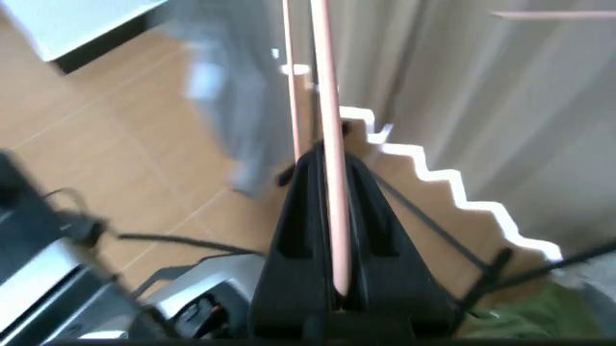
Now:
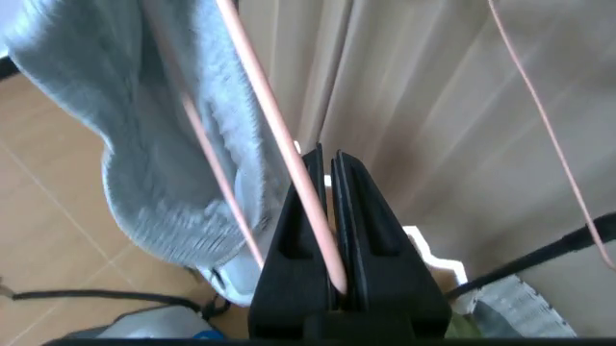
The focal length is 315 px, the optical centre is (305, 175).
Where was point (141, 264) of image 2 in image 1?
[219, 218]
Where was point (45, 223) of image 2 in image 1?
[141, 176]
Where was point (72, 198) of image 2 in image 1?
[162, 156]
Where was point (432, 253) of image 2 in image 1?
[520, 233]
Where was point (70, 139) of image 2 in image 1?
[160, 104]
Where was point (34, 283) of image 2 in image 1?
[133, 226]
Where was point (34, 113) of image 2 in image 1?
[131, 81]
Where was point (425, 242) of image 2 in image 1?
[512, 221]
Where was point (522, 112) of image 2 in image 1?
out of view
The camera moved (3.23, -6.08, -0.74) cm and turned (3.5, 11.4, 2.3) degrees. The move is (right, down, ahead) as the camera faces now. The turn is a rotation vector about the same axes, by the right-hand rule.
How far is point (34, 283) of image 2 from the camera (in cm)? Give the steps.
In image 1: (133, 226)
Lens distortion: small
Without the rotation = (133, 226) rotated by (-3.5, -11.4, -2.3) degrees = (40, 264)
Shift in y = 264 - 283 = -19 px
Pixels from centre = 264 - 175 = 89 px
Depth = (focal length · move down - pixels from centre · move ahead) / shift = (315 · (-6.08) - 89 · (-0.74)) / (-19) = (-1915.2 - (-65.86)) / (-19) = -1849.34 / (-19) = 97.3 cm
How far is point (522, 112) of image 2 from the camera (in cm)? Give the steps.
In image 1: out of view, so can't triangulate
Estimated depth ≈ 65.0 cm
